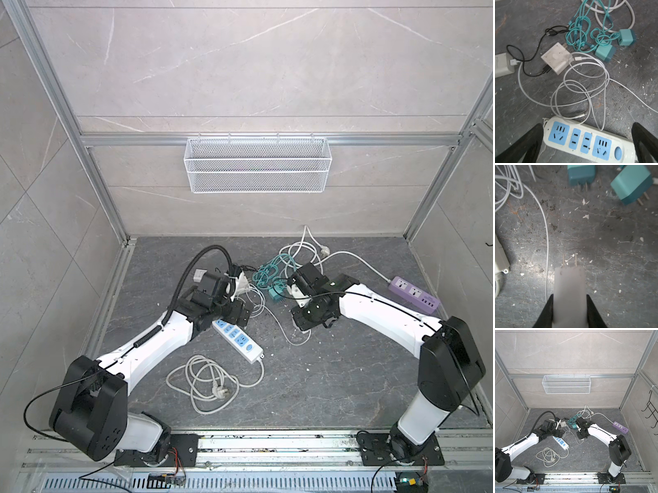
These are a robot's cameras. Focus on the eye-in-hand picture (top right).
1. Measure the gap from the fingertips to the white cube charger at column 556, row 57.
17.6 centimetres
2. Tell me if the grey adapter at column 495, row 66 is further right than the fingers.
no
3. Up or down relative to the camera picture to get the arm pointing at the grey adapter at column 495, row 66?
up
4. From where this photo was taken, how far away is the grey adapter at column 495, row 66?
20.8 centimetres
